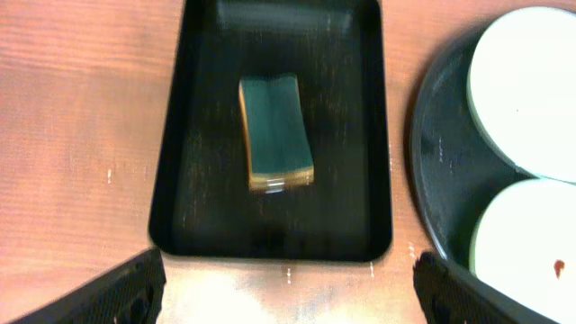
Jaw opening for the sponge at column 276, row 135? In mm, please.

52

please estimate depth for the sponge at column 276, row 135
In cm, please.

25.5

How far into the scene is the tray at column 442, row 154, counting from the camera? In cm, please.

29.0

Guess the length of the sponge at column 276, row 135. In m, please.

0.103

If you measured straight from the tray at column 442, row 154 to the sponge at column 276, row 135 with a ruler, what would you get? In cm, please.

16.7

